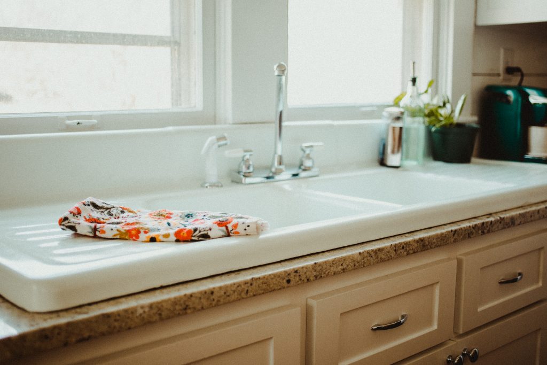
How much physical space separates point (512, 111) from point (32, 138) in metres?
1.62

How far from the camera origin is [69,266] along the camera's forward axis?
30.4 inches

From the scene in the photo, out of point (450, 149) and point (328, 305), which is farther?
point (450, 149)

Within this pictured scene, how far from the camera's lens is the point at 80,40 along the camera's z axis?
55.1 inches

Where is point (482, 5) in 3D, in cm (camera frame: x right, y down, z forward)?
(77, -66, 219)

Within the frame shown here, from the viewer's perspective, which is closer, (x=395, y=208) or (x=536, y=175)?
(x=395, y=208)

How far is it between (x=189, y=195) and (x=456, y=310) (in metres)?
0.65

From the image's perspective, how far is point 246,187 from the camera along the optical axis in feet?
4.93

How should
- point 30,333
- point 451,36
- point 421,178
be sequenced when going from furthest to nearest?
point 451,36, point 421,178, point 30,333

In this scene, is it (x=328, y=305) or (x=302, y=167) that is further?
(x=302, y=167)

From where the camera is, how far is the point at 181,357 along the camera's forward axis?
0.82m

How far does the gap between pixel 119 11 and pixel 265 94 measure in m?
0.44

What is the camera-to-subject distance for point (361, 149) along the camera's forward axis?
193 cm

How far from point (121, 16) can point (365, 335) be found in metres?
0.96

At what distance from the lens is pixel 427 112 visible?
204 centimetres

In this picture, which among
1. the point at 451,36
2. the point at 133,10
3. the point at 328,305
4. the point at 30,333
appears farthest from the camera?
the point at 451,36

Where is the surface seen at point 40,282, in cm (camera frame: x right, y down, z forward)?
(-29, 12, 72)

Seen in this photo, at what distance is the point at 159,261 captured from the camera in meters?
0.82

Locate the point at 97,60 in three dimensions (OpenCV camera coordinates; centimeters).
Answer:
(-43, -30, 144)

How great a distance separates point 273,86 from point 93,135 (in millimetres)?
554

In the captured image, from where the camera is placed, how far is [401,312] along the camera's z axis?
114 centimetres

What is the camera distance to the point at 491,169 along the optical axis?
1.89 m

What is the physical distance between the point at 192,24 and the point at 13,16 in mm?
461
